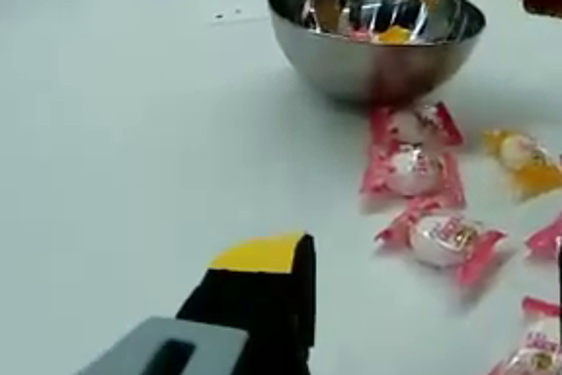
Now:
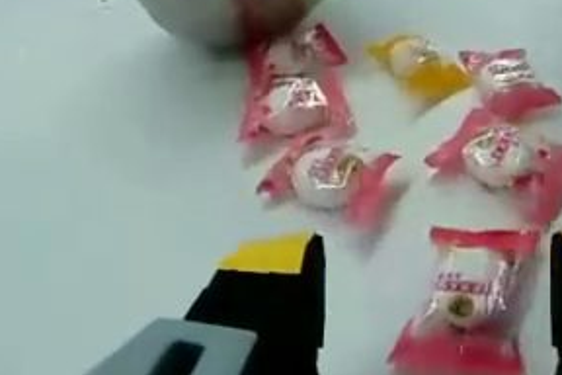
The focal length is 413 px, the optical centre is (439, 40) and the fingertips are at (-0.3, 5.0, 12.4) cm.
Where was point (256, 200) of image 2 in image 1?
[371, 246]
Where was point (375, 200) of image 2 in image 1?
[482, 267]
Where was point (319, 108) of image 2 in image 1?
[437, 178]
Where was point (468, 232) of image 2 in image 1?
[556, 304]
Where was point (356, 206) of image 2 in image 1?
[466, 269]
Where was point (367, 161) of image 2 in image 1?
[480, 233]
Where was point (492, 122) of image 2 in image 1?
out of view
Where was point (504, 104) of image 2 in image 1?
out of view
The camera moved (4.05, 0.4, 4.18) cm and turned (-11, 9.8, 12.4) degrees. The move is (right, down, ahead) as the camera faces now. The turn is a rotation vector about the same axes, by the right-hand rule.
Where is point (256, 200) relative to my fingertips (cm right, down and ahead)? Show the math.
Match in image 1: (371, 246)
Lens distortion: too large to triangulate
Estimated depth ≈ 19.2 cm
Right of the camera ≈ -9.7 cm
Down from the camera ≈ 8.5 cm
From the fingertips = (right, down, depth) − fingertips = (-9.7, 8.5, 19.2) − (-0.3, 5.0, 12.4) = (-9.4, 3.5, 6.8) cm
If I closed now, would that point be between the fingertips? no
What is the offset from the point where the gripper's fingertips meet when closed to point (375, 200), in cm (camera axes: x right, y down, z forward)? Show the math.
Match in image 1: (482, 267)
Lens distortion: too large to triangulate
Estimated depth ≈ 18.2 cm
Right of the camera ≈ -3.0 cm
Down from the camera ≈ 7.5 cm
From the fingertips = (right, down, depth) − fingertips = (-3.0, 7.5, 18.2) − (-0.3, 5.0, 12.4) = (-2.7, 2.5, 5.8) cm
If I closed now, would that point be between the fingertips? no
